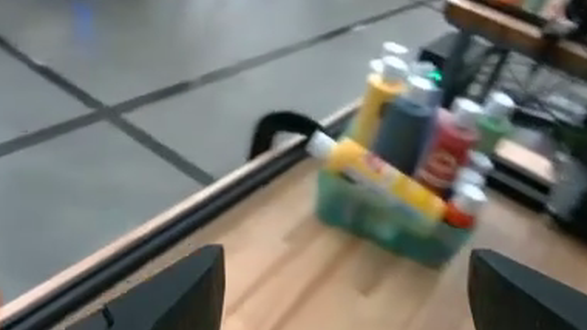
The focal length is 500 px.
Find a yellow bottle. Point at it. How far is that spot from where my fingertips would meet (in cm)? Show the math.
Where the fingertips would meet: pixel (349, 280), depth ~ 11.0 cm
Yellow bottle: pixel (349, 159), depth ~ 54.4 cm
Ahead = object depth - fingertip depth = 54.4 - 11.0 = 43.4 cm
Right of the fingertips ~ 4.1 cm
Down from the fingertips ~ -5.5 cm
Distance = sqrt(ahead**2 + right**2 + down**2) = sqrt(43.4**2 + 4.1**2 + (-5.5)**2) = 43.9 cm
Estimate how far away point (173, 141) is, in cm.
216.5
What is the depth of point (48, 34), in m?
2.68
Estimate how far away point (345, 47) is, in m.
3.55
